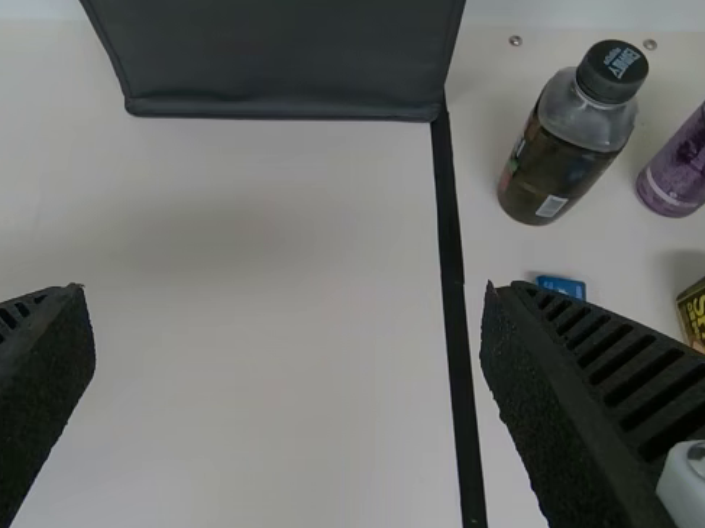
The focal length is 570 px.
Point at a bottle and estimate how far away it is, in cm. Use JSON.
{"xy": [582, 117], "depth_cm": 38.2}
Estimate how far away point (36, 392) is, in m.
0.089
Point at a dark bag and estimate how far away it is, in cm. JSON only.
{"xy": [226, 16], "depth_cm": 44.0}
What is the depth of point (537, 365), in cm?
8.7
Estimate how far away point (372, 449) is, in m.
0.417
